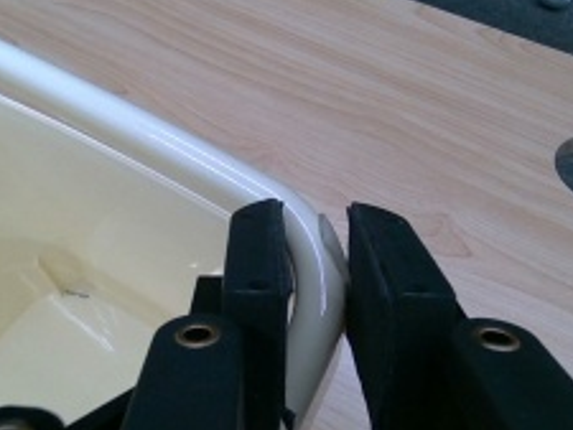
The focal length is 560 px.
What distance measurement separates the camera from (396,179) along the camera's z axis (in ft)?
1.04

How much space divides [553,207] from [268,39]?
21.0 centimetres

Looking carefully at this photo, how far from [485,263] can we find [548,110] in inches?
4.73

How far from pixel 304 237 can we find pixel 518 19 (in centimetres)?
144.0

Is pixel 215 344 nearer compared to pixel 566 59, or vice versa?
pixel 215 344

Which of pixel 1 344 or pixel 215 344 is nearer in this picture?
pixel 215 344

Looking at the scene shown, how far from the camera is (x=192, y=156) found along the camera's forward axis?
113 mm

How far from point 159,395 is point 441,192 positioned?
0.901 ft

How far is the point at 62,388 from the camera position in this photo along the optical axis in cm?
25.1

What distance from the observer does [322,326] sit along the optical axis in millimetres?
92

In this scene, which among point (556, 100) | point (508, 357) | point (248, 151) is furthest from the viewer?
point (556, 100)

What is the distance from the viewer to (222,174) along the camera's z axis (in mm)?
110

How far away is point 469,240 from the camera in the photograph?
11.71 inches

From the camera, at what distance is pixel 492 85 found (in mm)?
356

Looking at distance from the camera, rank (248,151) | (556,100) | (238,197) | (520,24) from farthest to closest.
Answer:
(520,24), (556,100), (248,151), (238,197)

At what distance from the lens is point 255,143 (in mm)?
331

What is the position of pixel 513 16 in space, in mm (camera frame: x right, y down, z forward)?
(544, -479, 1343)

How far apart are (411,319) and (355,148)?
261 mm

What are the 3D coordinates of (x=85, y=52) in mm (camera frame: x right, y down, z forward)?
(-138, -112, 374)

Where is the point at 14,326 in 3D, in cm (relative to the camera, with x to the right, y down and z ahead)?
(-13.4, 5.5, 26.6)

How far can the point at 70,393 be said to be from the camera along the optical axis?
250mm

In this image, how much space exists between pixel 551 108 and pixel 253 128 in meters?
0.18
